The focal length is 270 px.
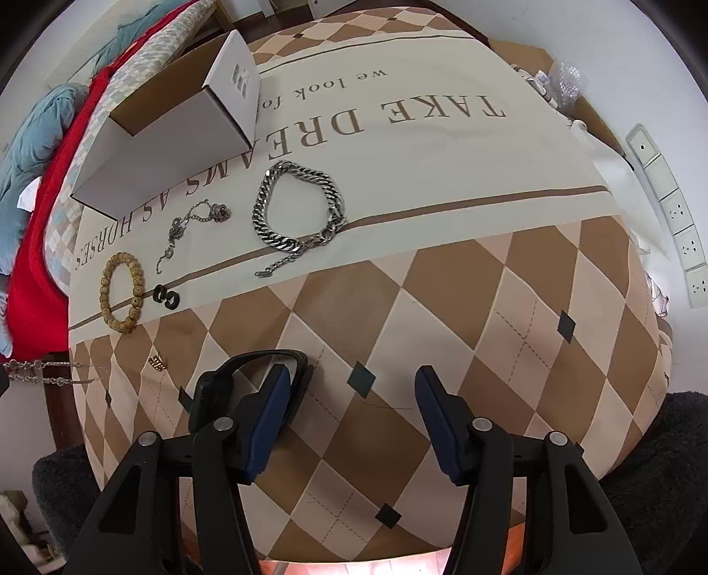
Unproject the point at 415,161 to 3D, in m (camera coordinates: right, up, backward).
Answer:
(0.040, 0.088, -0.154)

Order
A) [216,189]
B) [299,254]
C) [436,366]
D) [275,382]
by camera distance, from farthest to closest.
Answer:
[216,189]
[299,254]
[436,366]
[275,382]

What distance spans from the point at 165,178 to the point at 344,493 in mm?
271

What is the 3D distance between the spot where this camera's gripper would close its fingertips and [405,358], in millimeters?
28

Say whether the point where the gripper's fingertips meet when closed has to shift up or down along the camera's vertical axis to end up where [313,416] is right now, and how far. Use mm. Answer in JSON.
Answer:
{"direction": "down", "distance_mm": 26}

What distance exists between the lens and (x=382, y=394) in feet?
0.440

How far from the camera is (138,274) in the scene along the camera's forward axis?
0.175 meters

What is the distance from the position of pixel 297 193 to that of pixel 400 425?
15.1 centimetres

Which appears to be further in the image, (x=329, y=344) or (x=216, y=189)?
(x=216, y=189)

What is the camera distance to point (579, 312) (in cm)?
12.1

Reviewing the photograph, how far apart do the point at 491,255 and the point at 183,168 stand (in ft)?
0.780

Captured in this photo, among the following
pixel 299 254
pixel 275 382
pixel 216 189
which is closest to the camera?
pixel 275 382

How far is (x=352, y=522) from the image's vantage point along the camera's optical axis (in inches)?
4.77

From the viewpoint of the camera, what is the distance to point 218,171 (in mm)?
182

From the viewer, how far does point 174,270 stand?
171mm

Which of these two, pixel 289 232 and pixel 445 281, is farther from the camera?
pixel 289 232

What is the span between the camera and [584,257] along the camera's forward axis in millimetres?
125

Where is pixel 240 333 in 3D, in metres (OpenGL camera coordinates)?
(-0.066, -0.020, -0.153)

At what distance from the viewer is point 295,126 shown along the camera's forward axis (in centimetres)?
17.7

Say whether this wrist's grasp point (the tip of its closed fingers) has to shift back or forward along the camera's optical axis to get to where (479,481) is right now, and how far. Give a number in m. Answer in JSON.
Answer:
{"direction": "back", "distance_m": 0.076}

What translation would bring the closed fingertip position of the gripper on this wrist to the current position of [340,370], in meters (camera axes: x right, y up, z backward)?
(-0.007, 0.000, -0.011)

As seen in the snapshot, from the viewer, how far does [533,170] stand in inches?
5.54

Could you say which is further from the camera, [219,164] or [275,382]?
[219,164]

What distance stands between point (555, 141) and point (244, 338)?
0.876 feet

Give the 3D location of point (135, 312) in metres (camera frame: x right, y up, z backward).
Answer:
(-0.173, -0.009, -0.168)

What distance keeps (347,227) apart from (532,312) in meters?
0.117

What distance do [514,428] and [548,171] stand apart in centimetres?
16.9
